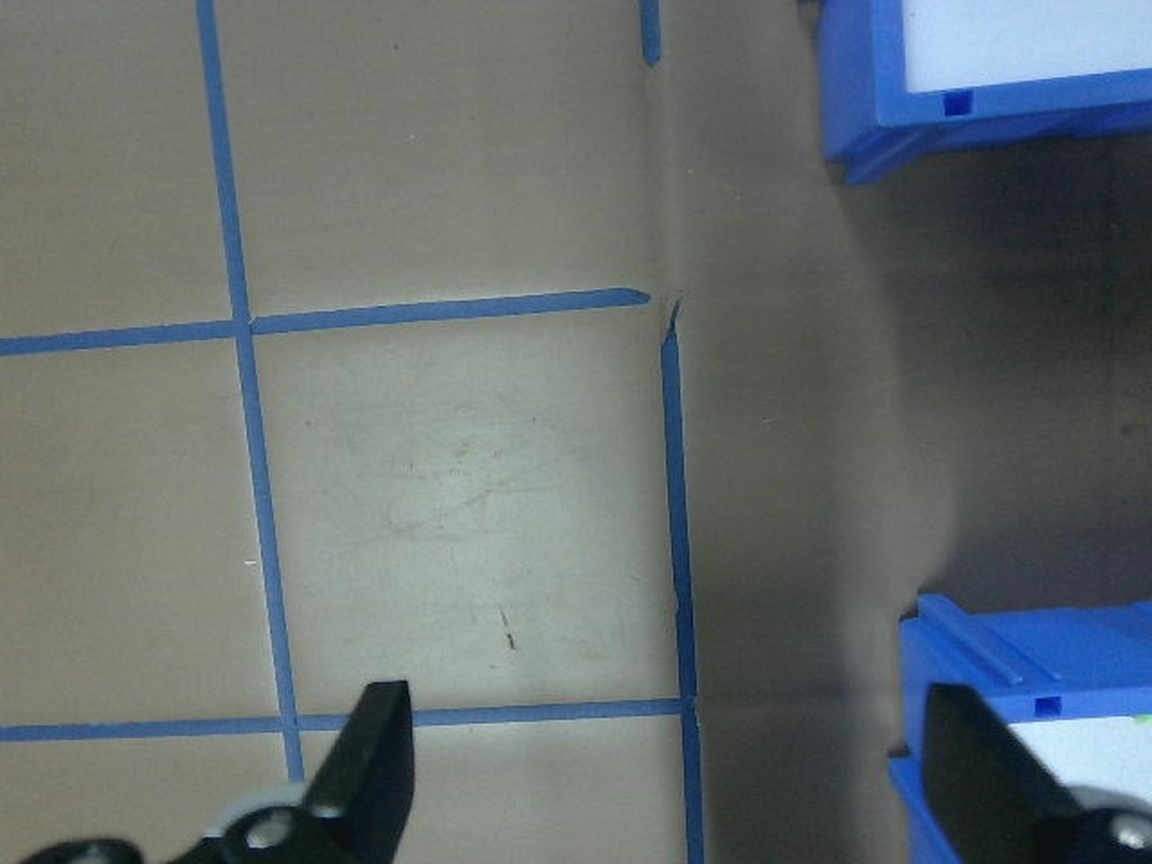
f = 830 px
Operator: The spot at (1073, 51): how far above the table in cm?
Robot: 1.9 centimetres
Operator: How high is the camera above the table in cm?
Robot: 46.6 centimetres
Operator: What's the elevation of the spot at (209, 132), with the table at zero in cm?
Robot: 0.0 centimetres
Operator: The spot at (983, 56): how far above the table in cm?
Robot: 2.3 centimetres
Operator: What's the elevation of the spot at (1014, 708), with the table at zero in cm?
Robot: 13.6 centimetres
